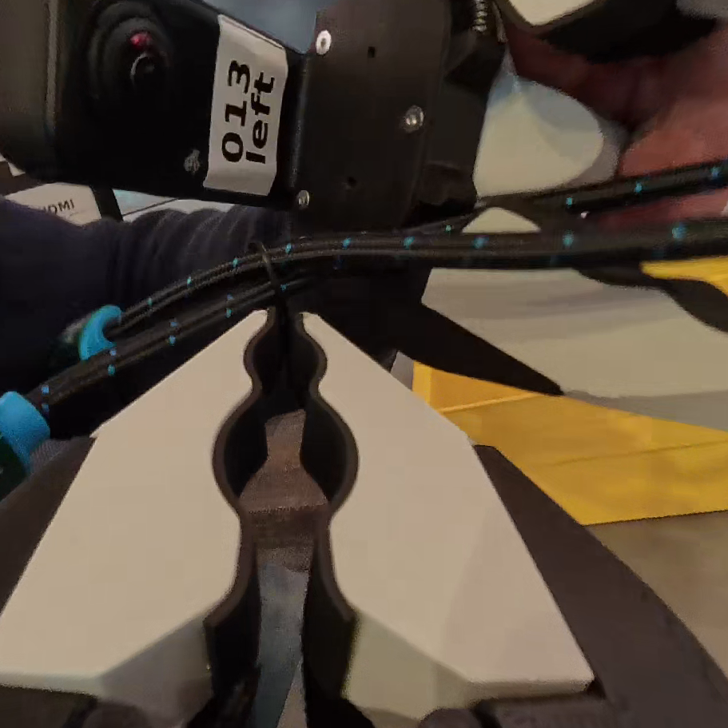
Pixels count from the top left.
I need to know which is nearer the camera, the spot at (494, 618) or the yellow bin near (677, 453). the spot at (494, 618)
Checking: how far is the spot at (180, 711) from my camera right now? 0.07 meters
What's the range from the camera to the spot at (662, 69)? 0.16 meters
